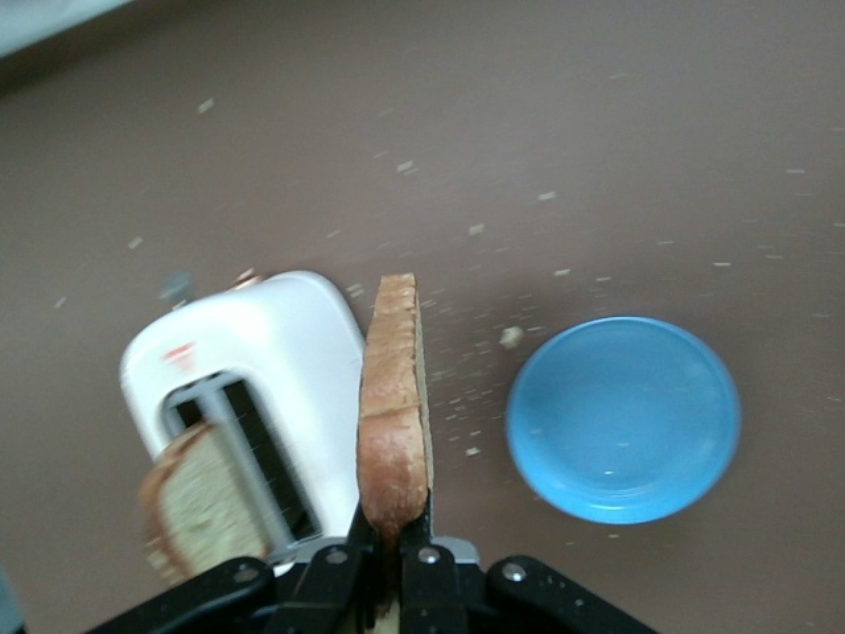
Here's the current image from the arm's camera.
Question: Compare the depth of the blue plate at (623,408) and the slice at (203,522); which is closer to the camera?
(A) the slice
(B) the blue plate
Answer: A

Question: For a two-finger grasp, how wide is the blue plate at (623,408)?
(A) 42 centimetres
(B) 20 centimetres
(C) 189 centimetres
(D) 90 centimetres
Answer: B

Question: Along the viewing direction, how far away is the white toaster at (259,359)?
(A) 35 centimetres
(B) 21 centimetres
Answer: A

